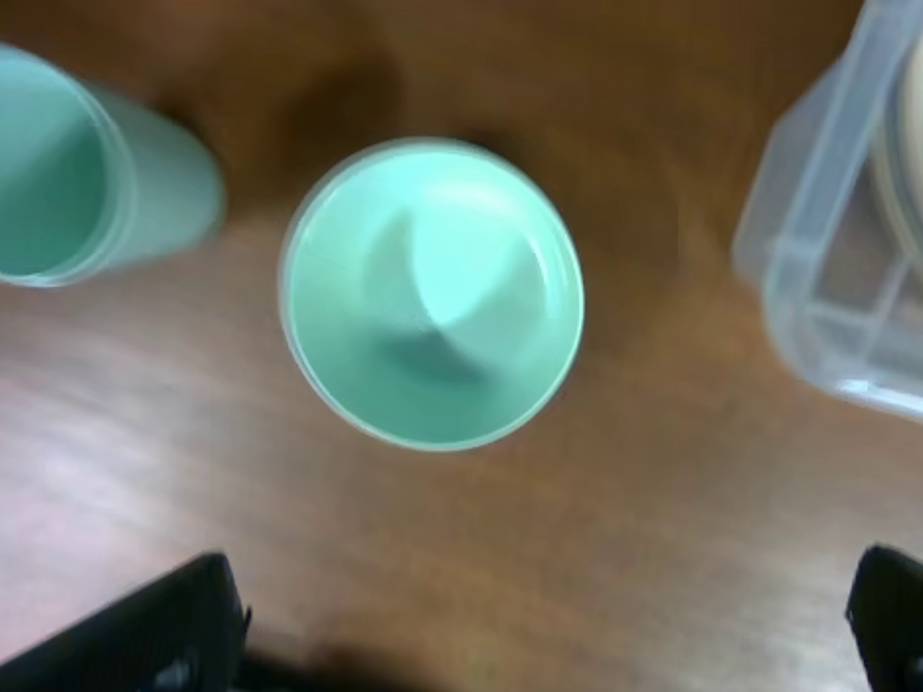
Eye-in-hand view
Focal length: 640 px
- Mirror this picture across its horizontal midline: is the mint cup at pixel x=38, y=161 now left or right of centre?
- Left
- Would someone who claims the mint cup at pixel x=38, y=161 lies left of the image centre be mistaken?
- No
